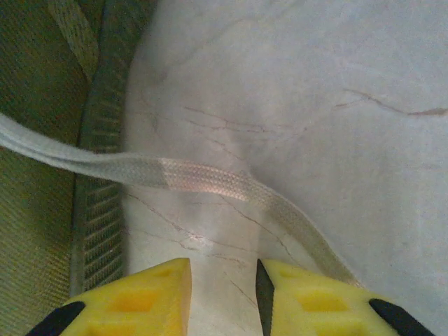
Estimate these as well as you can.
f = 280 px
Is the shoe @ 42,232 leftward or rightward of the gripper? To center on the shoe @ 42,232, the arm must translate left.
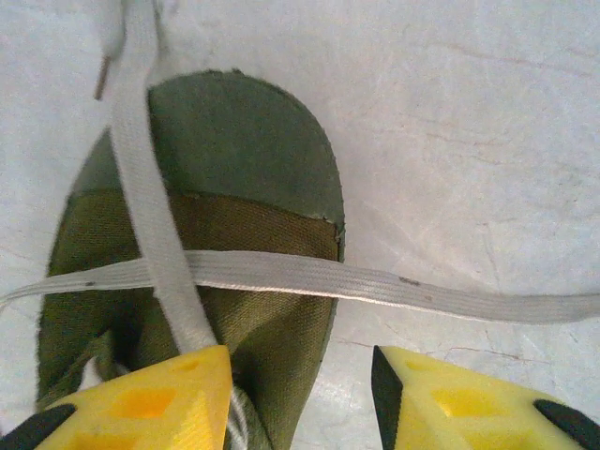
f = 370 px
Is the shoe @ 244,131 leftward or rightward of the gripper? To center on the shoe @ 244,131, the arm must translate left.
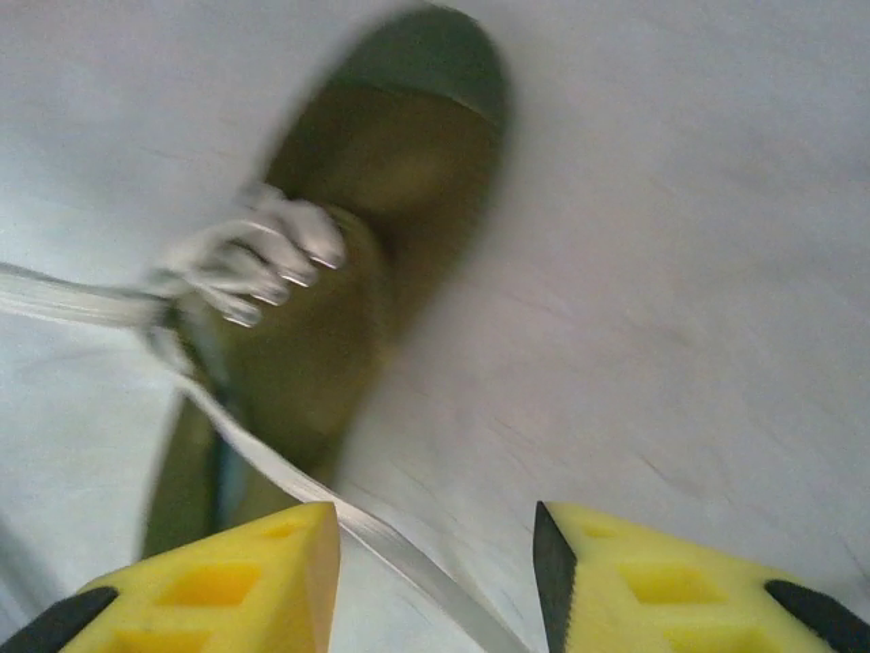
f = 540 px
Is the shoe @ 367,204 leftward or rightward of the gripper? To center on the shoe @ 367,204, the arm must translate left.
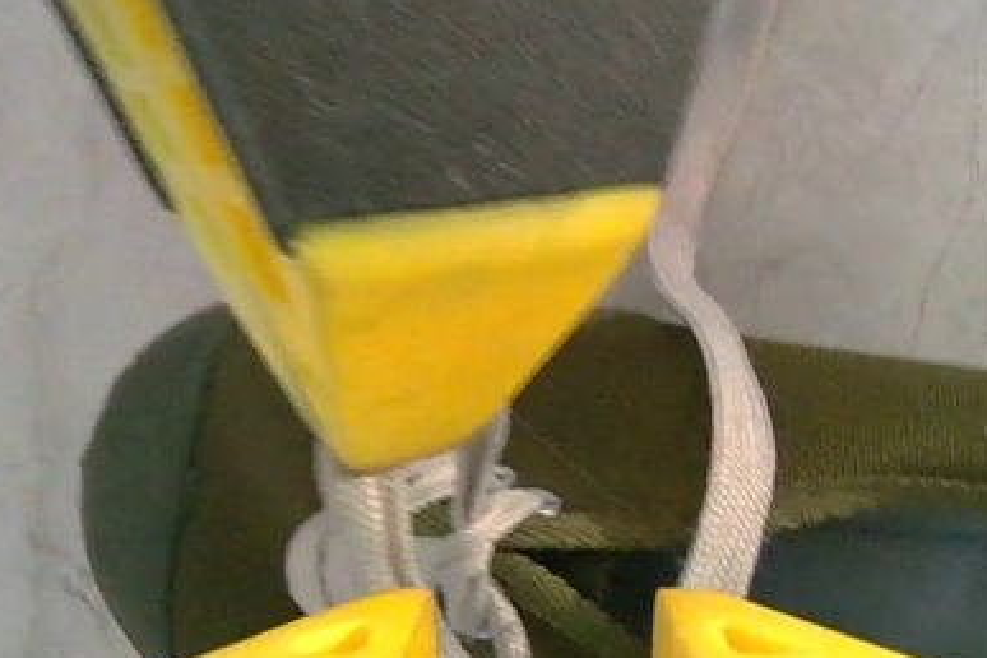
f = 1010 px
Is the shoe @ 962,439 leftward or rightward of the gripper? To center on the shoe @ 962,439, the arm must translate right.
